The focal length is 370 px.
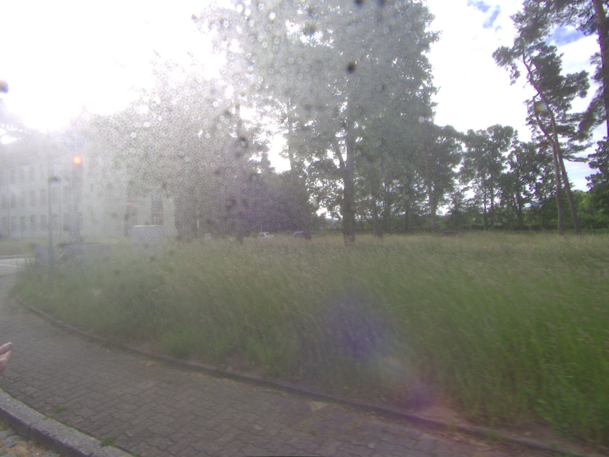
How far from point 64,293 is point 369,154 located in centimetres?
1572

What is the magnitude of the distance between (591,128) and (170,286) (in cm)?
728

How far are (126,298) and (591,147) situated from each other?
54.5 metres

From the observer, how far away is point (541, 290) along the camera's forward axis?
3.89 meters

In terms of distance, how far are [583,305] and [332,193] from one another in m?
18.0

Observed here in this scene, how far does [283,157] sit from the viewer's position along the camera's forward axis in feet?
79.0

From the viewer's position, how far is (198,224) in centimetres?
2642

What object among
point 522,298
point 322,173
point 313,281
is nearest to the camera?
point 522,298

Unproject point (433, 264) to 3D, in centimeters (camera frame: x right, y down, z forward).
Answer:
(138, 38, 410)

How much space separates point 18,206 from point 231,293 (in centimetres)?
6718

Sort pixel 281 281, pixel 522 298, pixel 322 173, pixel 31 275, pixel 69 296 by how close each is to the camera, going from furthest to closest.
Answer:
1. pixel 322 173
2. pixel 31 275
3. pixel 69 296
4. pixel 281 281
5. pixel 522 298

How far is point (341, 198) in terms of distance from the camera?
21223mm

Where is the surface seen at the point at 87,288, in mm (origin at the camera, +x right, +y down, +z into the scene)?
(-3959, 1047, 6605)

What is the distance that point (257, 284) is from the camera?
4.64 metres

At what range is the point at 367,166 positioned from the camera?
67.2ft

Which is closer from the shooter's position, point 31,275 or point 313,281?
point 313,281

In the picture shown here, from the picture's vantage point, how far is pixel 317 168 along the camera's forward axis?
65.9 ft

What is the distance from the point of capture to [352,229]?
1915 centimetres

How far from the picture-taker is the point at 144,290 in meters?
5.10

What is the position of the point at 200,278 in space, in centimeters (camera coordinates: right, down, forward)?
(-132, 61, 466)

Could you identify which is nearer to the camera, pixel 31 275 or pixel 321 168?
pixel 31 275

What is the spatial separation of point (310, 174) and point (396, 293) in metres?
15.5

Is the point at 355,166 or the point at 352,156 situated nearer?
the point at 352,156
